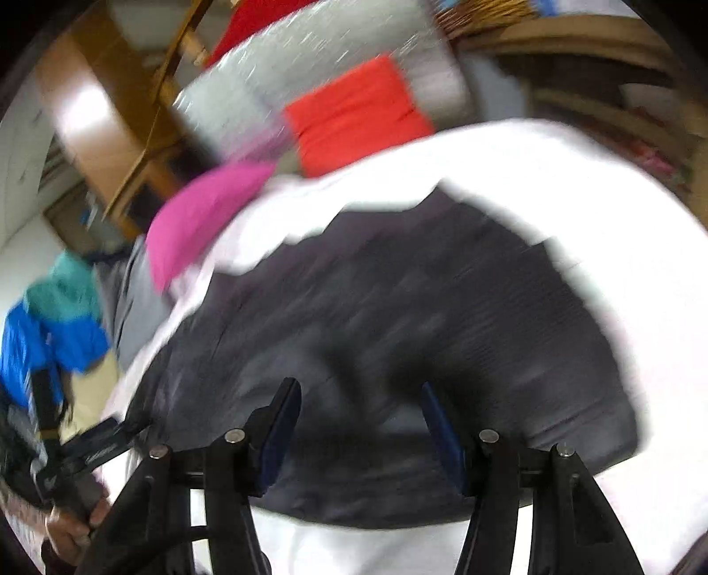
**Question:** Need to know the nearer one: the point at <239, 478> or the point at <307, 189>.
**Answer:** the point at <239, 478>

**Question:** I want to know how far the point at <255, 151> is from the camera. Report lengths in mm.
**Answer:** 887 mm

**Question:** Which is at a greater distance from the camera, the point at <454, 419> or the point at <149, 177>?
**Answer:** the point at <149, 177>

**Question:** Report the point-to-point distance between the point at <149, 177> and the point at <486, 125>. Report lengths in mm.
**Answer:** 1126 mm

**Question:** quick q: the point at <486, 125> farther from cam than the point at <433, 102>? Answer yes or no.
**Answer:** no

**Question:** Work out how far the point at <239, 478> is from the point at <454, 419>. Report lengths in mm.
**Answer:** 72 mm

